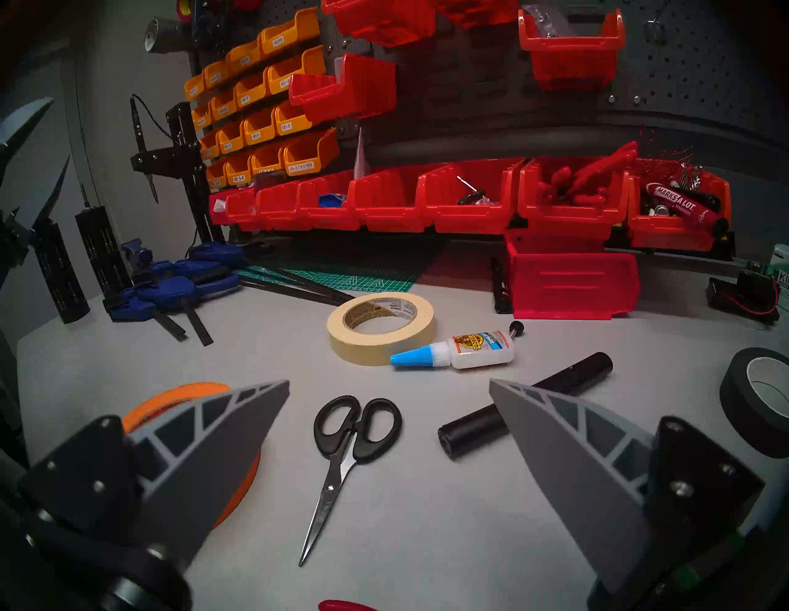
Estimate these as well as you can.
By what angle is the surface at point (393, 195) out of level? 83 deg.
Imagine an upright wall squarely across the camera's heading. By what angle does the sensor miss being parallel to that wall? 27 deg.
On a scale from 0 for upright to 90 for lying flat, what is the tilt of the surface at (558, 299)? 6 deg.
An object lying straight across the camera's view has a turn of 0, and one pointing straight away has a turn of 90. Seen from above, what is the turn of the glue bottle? 2 deg.
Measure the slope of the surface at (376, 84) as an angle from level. 83 deg.
